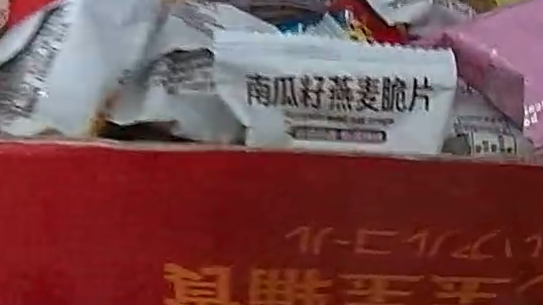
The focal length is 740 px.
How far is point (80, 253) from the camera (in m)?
0.167
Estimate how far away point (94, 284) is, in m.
0.177
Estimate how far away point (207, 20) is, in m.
0.199
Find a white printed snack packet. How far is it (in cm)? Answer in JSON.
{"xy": [298, 94], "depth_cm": 19.1}
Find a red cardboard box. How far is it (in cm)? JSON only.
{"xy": [117, 237], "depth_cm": 16.4}
